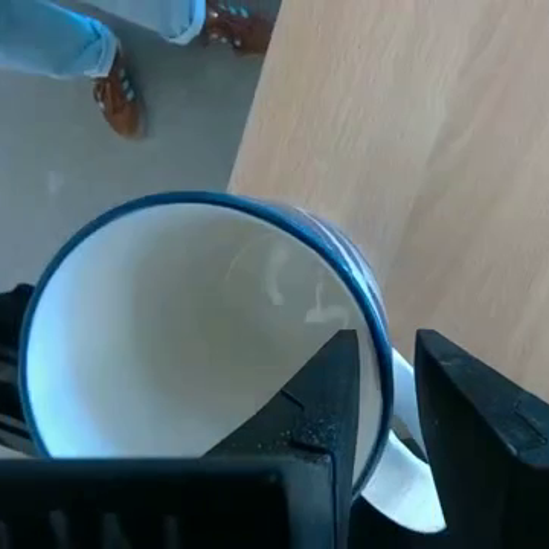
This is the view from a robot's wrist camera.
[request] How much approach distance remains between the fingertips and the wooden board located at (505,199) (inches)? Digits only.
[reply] 4.2
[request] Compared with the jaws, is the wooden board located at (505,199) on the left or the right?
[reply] right
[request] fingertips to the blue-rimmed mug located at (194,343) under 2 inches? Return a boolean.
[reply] false
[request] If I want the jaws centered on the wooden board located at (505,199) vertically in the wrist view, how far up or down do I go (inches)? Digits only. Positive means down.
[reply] -0.5
